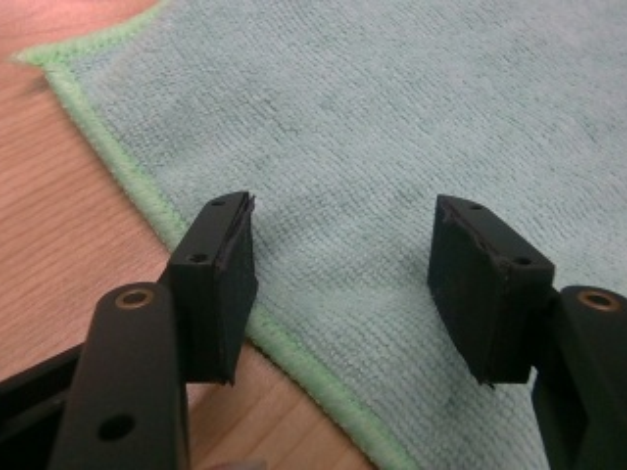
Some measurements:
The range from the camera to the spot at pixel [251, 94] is 0.132 metres.
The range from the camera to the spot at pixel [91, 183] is 0.115 metres.
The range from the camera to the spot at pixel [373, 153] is 0.118 metres.
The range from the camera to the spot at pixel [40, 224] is 0.109 metres.
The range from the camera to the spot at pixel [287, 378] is 0.101 metres.
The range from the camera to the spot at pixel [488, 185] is 0.120 metres.
